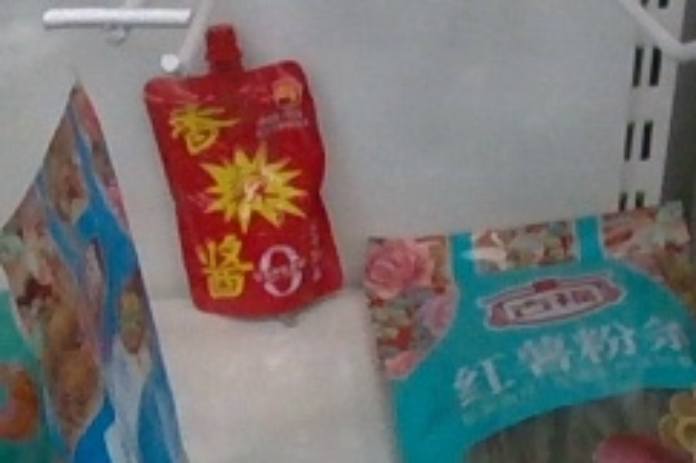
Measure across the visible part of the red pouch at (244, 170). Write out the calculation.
Physical size ≈ 9.2 cm
Opposite edges: (172, 187), (323, 152)
Size in pixels = √((323 − 172)² + (187 − 152)²) = 155 px
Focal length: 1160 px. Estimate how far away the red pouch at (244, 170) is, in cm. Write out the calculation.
Distance = focal length × physical size / size in pixels = 1160 × 9.2 / 155 = 68.9 cm
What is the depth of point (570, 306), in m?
0.64
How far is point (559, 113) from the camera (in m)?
0.70
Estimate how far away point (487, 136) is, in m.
0.71
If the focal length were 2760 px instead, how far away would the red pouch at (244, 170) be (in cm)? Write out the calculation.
Distance = focal length × physical size / size in pixels = 2760 × 9.2 / 155 = 163.8 cm
